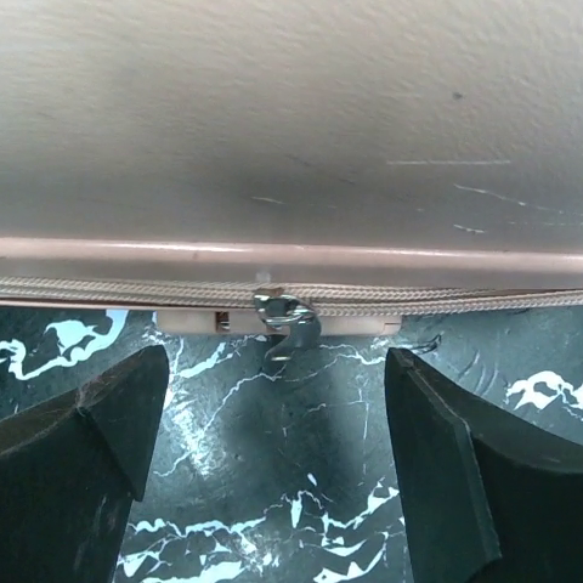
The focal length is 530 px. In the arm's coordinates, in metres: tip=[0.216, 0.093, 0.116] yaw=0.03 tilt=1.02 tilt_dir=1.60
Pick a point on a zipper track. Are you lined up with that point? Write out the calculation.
Zipper track: at (335, 300)
Where the gripper would land if lowered vertically: (281, 365)
Gap right in the picture: about 0.016 m
Gap up in the picture: about 0.013 m
Picture right, in the arm's axes = (cos(yaw), sin(yaw)) = (cos(0.03), sin(0.03)) = (1.000, 0.030)
Picture up, in the arm's axes = (-sin(yaw), cos(yaw)) = (-0.030, 1.000)
Move = gap right * picture right + gap up * picture up = 0.016 * (1.000, 0.030) + 0.013 * (-0.030, 1.000) = (0.016, 0.013) m
Goal = tip + move = (0.216, 0.093) + (0.016, 0.013) = (0.232, 0.106) m
Distance to move = sqrt(0.016^2 + 0.013^2) = 0.021 m
Lined up (within 0.02 m)? 0.021 >= 0.02, so no
